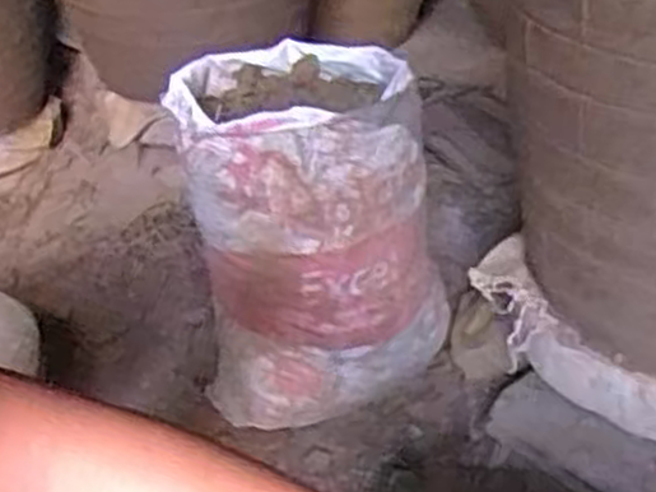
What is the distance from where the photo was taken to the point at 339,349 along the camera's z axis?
1.097 metres

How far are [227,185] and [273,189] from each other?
0.052 metres

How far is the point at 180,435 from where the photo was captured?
0.346 meters

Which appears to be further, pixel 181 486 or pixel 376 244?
pixel 376 244

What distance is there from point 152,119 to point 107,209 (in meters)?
0.258

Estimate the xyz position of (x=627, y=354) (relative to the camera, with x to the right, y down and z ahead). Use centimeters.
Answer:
(25.2, 9.2, 81.3)

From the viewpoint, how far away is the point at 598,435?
37.11 inches

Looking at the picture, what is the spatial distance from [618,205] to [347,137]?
35.6cm

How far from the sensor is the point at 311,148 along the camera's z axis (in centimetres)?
100.7

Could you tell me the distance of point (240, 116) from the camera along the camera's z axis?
103.4 centimetres

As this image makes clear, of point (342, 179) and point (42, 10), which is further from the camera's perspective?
point (42, 10)

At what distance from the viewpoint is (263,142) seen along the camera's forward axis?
40.10 inches

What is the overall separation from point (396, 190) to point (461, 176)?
0.435 meters

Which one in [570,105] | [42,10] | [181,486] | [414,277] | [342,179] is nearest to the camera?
[181,486]

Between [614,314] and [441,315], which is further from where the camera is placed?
[441,315]

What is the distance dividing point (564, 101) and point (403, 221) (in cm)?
38.9

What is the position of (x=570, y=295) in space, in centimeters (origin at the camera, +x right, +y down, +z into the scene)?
(21.1, 4.3, 83.7)

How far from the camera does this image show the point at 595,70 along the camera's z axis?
2.233 ft

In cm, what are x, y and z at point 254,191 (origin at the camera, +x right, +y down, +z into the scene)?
(-8.0, -5.9, 102.6)

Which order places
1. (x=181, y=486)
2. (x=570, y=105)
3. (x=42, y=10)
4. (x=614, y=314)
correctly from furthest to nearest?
1. (x=42, y=10)
2. (x=614, y=314)
3. (x=570, y=105)
4. (x=181, y=486)

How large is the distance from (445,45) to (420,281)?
923 millimetres

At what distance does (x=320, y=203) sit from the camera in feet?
3.342

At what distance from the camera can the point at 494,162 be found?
4.711ft
